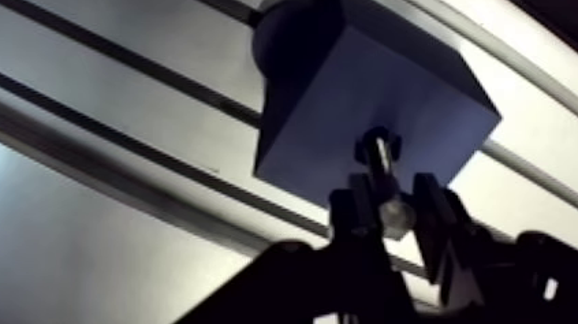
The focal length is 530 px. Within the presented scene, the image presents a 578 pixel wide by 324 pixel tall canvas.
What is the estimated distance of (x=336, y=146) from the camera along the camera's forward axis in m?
0.204

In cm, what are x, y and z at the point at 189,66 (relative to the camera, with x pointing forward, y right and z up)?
(26.3, -5.1, 4.9)

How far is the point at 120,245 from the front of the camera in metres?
0.321

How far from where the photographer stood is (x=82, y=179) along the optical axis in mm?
294

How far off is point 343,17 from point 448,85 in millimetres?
47

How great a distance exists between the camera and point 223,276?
33.3 centimetres

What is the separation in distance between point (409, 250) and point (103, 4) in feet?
0.768

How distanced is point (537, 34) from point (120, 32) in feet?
0.707

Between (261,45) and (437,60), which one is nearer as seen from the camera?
(437,60)

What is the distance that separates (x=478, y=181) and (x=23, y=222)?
0.290m

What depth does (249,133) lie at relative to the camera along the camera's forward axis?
0.285 meters

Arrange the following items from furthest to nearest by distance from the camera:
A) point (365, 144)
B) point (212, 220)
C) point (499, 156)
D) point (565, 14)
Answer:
point (212, 220) > point (499, 156) > point (565, 14) > point (365, 144)

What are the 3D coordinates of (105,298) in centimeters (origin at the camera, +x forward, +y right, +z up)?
(35.3, -13.2, -9.9)

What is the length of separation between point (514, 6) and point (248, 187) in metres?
0.177

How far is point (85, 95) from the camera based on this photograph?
0.274 m

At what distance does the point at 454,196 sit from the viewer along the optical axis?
16.1cm

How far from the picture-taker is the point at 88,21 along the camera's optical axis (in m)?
0.250

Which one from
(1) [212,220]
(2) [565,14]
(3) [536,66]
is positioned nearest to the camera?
(2) [565,14]

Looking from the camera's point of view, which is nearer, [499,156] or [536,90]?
[536,90]

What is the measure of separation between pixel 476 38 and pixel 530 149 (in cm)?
7.8

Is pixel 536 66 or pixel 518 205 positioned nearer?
pixel 536 66

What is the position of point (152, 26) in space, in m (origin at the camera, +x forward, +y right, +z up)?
(0.252, -0.069, 0.068)

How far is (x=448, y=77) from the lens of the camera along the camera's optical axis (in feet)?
0.646
